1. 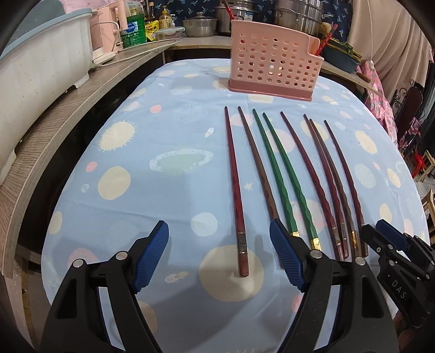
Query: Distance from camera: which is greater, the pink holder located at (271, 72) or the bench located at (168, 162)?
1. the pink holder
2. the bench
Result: 1
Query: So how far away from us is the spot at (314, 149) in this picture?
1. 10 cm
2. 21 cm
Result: 2
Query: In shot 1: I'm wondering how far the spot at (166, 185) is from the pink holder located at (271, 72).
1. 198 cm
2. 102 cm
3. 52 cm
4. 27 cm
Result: 4
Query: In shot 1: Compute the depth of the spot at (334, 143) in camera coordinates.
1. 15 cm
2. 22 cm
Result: 2
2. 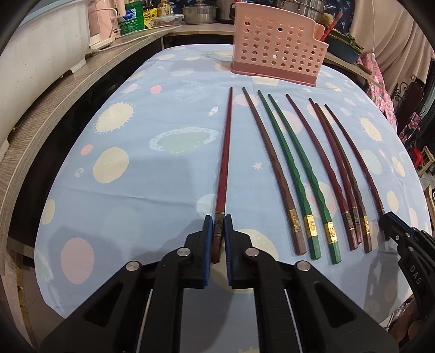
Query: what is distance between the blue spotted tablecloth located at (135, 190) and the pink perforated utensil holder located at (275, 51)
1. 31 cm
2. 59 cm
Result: 1
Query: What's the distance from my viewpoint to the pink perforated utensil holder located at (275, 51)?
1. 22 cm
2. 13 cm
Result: 1
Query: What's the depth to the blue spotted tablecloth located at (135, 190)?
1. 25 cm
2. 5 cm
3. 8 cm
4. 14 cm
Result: 4
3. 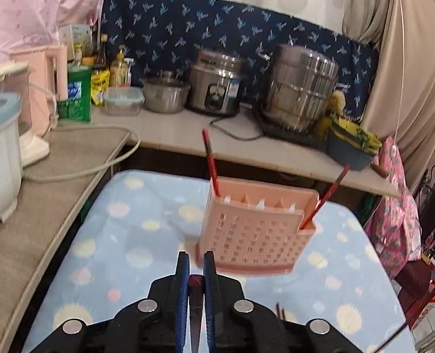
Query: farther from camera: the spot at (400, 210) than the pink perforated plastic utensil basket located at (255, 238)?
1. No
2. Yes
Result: 2
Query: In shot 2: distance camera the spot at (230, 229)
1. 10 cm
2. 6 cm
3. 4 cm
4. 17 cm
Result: 1
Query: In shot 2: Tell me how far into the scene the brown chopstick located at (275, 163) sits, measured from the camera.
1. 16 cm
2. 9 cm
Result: 1
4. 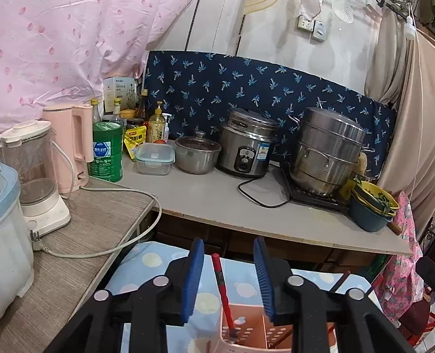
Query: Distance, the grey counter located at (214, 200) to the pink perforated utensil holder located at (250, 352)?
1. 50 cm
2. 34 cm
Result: 1
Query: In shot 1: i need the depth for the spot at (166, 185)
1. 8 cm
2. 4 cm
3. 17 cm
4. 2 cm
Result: 3
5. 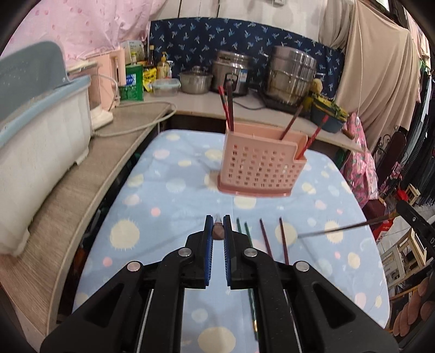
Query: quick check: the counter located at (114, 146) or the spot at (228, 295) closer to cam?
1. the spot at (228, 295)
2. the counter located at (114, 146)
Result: 1
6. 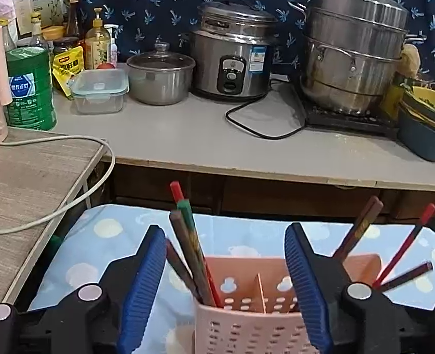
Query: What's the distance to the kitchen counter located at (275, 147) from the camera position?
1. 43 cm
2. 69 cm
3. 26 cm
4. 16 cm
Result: 2
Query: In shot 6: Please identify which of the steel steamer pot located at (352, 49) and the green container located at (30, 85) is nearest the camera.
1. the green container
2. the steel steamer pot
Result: 1
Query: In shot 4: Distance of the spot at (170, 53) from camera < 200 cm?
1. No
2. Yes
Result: 2
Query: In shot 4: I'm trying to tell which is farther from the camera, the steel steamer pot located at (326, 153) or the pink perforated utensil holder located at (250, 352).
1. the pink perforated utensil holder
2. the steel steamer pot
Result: 2
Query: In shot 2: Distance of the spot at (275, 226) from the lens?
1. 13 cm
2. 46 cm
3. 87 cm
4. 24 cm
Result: 1
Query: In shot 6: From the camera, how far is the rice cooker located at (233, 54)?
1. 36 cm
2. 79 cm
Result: 2
